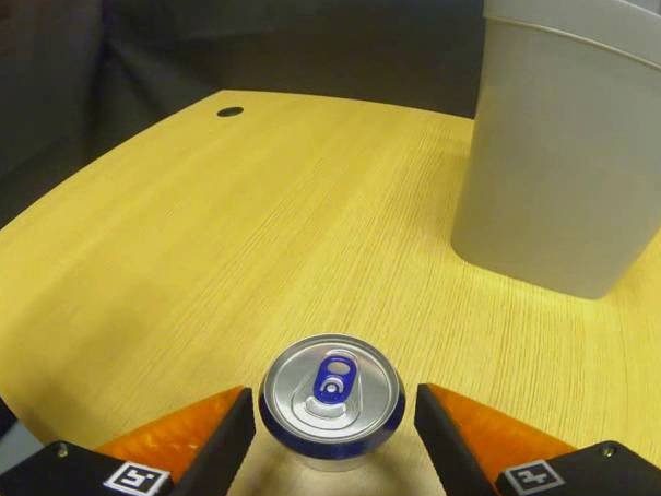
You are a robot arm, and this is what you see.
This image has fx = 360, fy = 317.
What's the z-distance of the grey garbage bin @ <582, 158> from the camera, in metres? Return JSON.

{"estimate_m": 0.194}

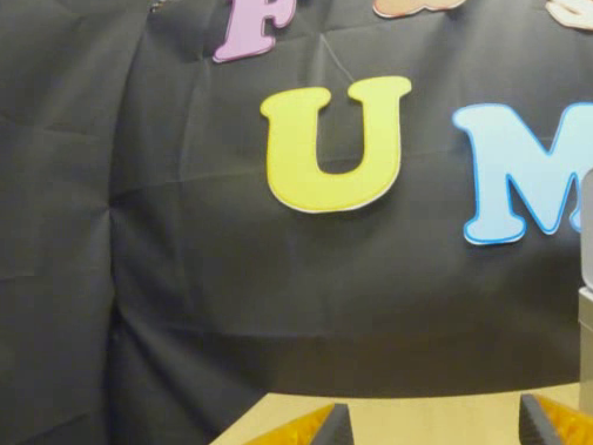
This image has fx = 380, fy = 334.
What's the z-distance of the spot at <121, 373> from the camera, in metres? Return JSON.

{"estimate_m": 1.030}

